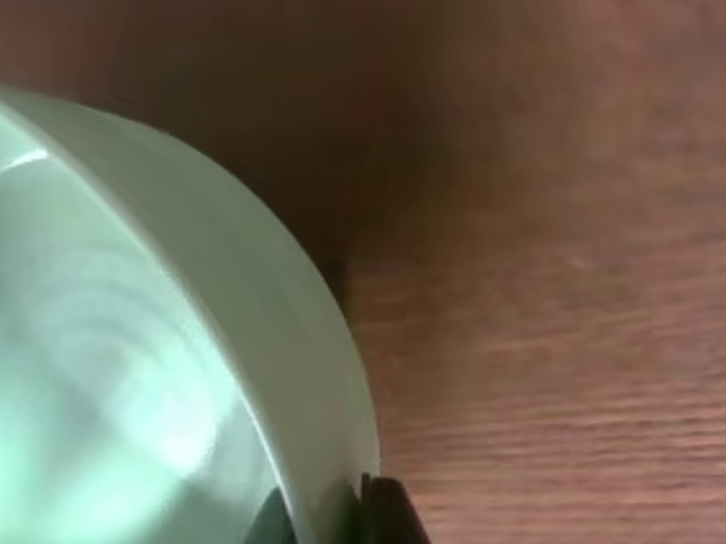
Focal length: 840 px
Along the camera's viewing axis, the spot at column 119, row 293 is 14.2 cm out.
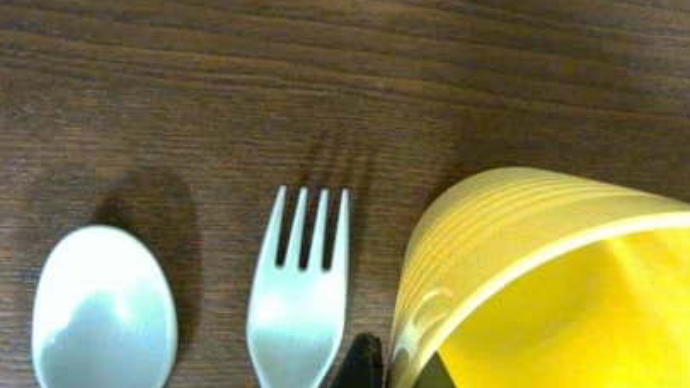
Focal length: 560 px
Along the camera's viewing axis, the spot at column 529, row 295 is 15.4 cm out.
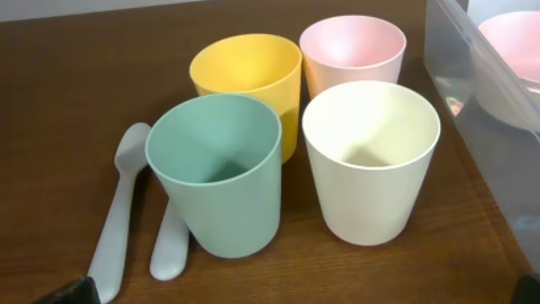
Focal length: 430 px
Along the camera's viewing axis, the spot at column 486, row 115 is 27.2 cm out.
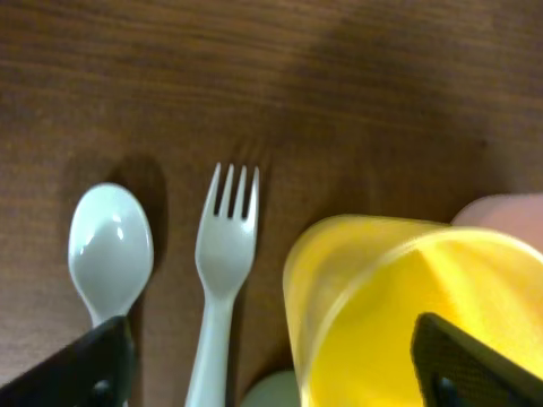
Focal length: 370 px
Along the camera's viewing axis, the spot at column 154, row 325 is 16.7 cm out.
